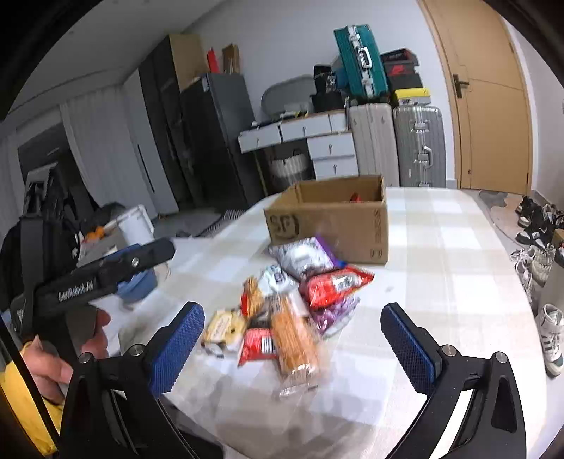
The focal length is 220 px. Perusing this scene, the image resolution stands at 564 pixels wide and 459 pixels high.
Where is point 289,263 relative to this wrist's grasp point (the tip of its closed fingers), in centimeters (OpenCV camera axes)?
(-0.4, -1.0, 16.5)

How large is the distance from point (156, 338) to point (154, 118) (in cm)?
317.0

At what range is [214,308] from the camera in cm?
35.6

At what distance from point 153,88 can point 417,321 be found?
10.792 ft

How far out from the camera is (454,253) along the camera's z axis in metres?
0.312

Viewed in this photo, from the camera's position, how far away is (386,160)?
1404 mm

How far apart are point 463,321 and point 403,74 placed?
5.825 feet

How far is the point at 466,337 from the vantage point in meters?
0.183

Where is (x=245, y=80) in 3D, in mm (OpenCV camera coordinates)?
(-522, -1844, 1882)

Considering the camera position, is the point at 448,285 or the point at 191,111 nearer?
the point at 448,285

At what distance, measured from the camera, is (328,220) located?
1.115 ft

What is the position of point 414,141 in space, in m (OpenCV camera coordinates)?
(0.850, -0.717, 1.210)

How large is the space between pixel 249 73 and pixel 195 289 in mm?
2446

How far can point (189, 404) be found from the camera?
201mm

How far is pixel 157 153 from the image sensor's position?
239.6 centimetres

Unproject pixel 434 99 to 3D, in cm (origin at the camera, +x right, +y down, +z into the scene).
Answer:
(132.4, -133.9, 133.6)

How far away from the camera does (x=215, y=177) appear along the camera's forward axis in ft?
7.150

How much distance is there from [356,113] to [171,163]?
2.352 m

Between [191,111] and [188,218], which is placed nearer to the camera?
[191,111]

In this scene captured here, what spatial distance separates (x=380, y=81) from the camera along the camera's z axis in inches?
44.47

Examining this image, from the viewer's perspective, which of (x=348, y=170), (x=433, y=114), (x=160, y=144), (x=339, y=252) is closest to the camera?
(x=339, y=252)

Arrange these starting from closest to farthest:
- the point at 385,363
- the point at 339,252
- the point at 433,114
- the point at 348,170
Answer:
the point at 385,363
the point at 339,252
the point at 433,114
the point at 348,170

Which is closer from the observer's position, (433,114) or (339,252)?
(339,252)

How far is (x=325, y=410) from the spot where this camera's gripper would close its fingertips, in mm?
146

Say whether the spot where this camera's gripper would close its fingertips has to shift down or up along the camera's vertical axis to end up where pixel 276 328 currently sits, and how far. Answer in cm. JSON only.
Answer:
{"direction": "down", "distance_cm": 5.5}

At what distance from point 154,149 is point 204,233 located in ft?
5.426

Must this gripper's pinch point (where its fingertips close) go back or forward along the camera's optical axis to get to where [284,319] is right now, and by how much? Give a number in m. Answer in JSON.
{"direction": "forward", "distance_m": 0.096}
